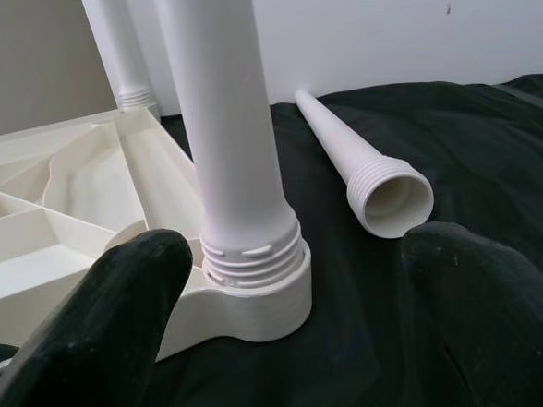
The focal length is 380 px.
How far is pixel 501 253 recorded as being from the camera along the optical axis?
7.3 centimetres

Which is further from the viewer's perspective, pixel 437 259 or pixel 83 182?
pixel 83 182

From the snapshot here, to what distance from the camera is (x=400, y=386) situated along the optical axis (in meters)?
0.160

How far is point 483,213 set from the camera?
25.2cm

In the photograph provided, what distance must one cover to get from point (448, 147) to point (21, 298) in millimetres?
357

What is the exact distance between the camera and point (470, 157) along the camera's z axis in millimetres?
333

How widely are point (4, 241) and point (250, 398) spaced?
228 millimetres

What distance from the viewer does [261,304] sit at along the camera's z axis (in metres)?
0.181

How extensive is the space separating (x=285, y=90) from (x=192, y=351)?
1.440 feet

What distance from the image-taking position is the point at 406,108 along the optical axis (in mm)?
490

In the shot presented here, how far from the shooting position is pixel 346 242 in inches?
9.57

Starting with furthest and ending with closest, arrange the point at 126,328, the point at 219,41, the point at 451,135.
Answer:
the point at 451,135 → the point at 219,41 → the point at 126,328

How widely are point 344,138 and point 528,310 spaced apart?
0.271 meters

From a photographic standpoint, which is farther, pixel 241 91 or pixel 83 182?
pixel 83 182

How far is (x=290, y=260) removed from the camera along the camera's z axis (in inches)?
7.31

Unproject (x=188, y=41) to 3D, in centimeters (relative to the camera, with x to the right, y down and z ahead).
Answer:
(-3.3, -6.5, 14.7)

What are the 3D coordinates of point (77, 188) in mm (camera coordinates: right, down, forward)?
(-201, -15, 380)

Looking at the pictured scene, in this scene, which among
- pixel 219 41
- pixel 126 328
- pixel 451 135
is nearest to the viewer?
pixel 126 328

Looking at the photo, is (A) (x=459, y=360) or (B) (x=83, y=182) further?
(B) (x=83, y=182)

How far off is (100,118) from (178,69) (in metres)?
0.415

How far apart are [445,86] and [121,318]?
0.552 meters

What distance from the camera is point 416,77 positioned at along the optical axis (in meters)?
0.517

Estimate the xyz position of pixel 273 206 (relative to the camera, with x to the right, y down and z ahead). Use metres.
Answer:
(0.001, 0.001, 0.183)
